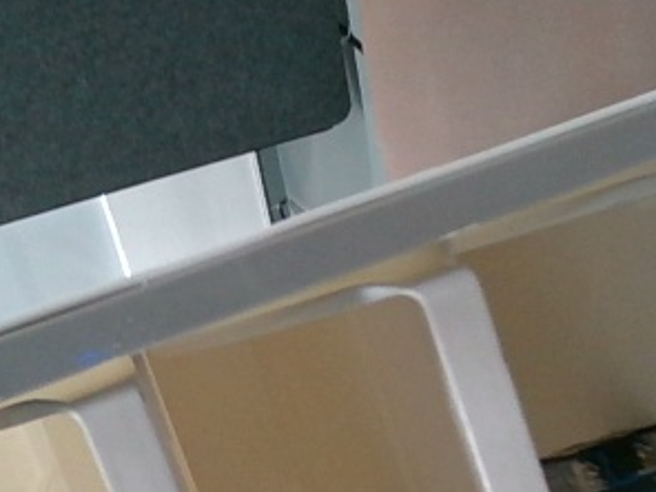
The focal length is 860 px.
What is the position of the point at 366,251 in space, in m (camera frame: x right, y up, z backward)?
(0.007, -0.001, -0.154)

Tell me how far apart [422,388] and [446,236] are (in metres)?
0.044

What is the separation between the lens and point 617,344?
247 millimetres

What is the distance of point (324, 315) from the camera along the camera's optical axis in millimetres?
167

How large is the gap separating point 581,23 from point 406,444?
0.225 meters

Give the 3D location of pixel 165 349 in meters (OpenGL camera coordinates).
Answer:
(-0.028, -0.018, -0.146)

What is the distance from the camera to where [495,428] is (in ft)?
0.544

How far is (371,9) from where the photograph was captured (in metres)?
0.597

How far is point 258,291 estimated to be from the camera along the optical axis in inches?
5.87

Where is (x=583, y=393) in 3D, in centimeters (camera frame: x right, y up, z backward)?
(7.9, -4.6, -26.4)

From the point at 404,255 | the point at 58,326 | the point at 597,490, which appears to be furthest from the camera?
the point at 597,490

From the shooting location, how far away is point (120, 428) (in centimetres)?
14.7

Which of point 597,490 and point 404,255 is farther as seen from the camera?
point 597,490

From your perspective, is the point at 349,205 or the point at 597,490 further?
the point at 597,490

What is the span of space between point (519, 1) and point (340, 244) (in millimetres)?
305

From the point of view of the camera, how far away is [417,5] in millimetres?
529

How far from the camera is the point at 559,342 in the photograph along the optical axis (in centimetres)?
26.5

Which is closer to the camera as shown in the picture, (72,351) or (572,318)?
(72,351)

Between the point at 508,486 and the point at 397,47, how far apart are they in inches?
17.45

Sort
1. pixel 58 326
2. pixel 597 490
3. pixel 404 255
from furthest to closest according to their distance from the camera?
pixel 597 490 → pixel 404 255 → pixel 58 326

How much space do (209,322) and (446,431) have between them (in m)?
0.063

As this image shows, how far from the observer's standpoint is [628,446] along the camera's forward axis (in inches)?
9.61

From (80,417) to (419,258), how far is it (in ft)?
0.228
